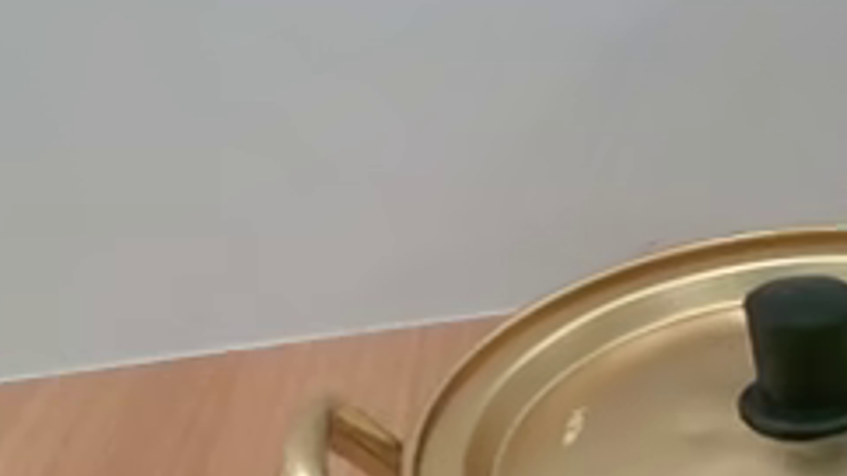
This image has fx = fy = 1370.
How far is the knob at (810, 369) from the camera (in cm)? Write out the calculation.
Actual size ≈ 3.2 cm
Opposite edges: (810, 278), (810, 439)
Size in the image = 439 - 278 = 161 px
Distance = focal length * actual size / size in the image = 1370 * 3.2 / 161 = 27.2 cm
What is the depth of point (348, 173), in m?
0.476
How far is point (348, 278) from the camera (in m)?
0.496
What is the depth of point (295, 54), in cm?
45.5
